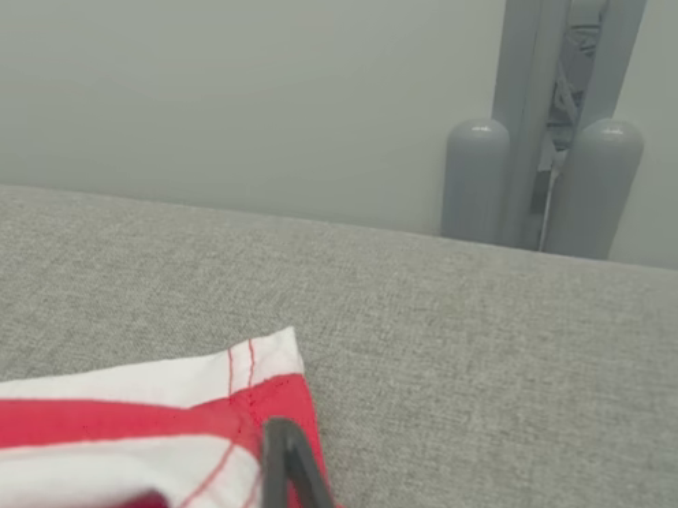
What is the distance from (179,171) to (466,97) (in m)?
0.23

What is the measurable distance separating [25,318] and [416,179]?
36.2 centimetres

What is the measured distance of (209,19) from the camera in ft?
1.55

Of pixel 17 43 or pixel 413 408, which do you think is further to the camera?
pixel 17 43

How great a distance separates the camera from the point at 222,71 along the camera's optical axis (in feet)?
1.62

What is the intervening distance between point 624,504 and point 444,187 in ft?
1.28

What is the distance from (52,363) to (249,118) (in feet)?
1.20

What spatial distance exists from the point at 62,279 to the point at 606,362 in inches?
6.23

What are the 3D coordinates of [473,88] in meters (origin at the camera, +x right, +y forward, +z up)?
(0.081, 0.464, 0.101)

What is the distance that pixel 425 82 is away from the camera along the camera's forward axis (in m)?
0.47

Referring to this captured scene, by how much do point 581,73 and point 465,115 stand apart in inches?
2.77

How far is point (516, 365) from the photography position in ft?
0.55

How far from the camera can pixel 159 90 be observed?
20.41 inches

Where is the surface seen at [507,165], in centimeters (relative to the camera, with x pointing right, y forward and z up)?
(11.0, 48.8, 5.6)

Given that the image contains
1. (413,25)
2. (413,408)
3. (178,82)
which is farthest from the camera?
(178,82)

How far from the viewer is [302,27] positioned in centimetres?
46.3

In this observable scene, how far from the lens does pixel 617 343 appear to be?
0.570ft

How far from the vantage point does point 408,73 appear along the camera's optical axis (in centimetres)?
46.7

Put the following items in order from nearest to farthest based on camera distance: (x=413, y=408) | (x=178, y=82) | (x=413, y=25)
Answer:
(x=413, y=408) < (x=413, y=25) < (x=178, y=82)

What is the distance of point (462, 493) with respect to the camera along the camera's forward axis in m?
0.14

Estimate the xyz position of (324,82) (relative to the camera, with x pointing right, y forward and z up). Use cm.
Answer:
(-1.2, 48.3, 11.2)

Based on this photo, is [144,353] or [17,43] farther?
[17,43]
